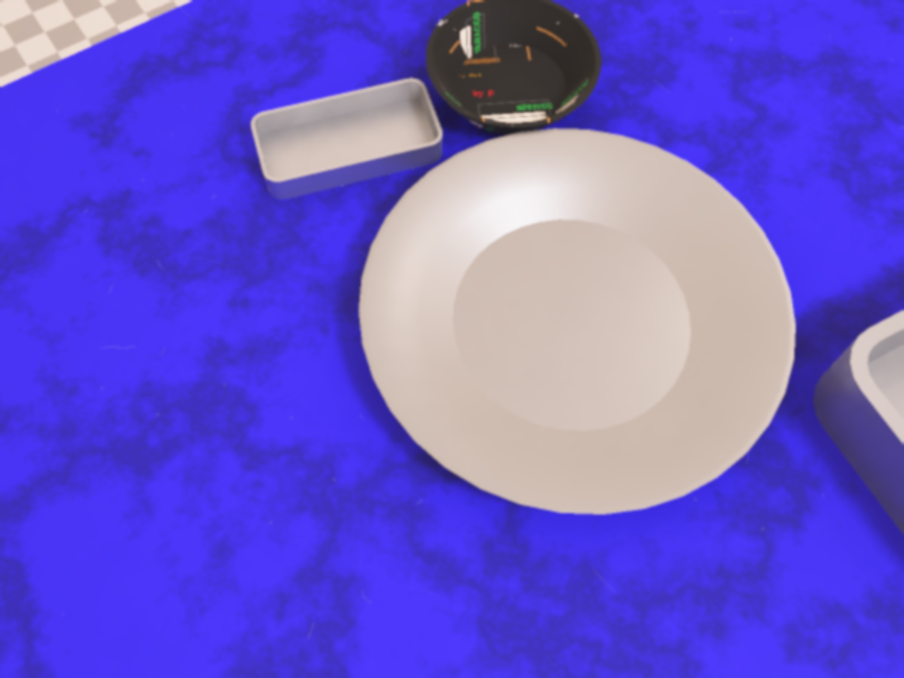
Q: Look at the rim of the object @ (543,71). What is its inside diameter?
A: About 0.084 metres.
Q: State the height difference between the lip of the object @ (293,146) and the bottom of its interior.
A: About 0.013 metres.
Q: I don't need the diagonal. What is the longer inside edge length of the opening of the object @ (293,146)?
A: About 0.087 metres.
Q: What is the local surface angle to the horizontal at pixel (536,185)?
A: About 24 deg.
